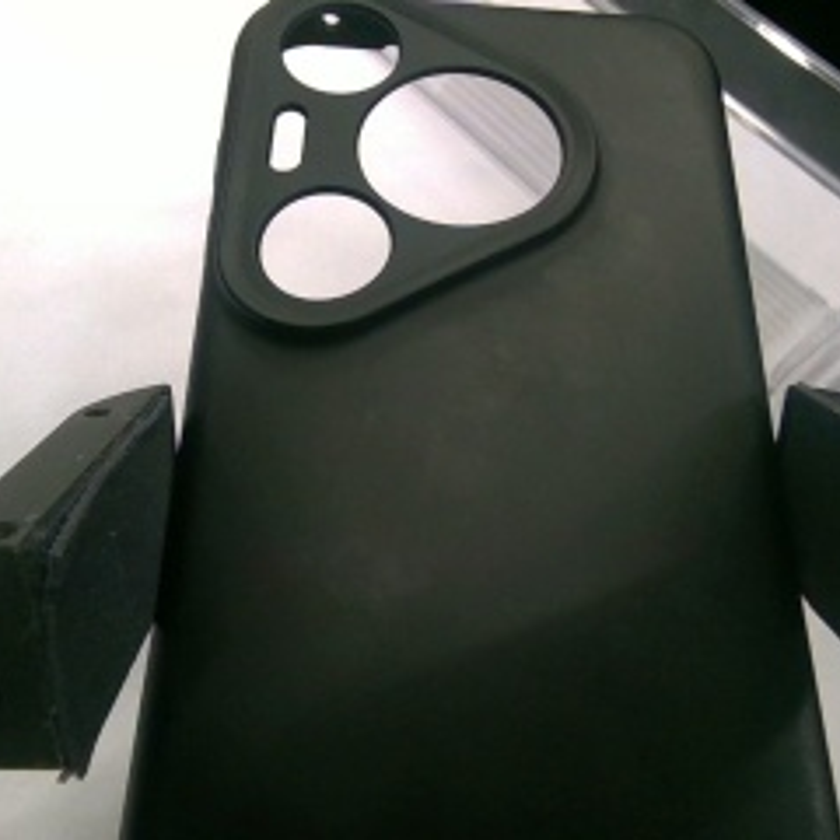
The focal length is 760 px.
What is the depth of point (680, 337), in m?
0.092
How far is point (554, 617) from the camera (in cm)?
8.0
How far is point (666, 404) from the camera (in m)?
0.089
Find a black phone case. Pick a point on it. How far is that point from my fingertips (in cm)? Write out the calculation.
Where the fingertips would meet: at (460, 470), depth ≈ 11.4 cm
Black phone case: at (481, 642), depth ≈ 7.9 cm
Ahead = object depth - fingertip depth = 7.9 - 11.4 = -3.5 cm
Right of the fingertips ≈ -0.1 cm
Down from the fingertips ≈ 1.6 cm
Straight-line distance = √(ahead² + right² + down²) = √((-3.5)² + (-0.1)² + 1.6²) = 3.8 cm
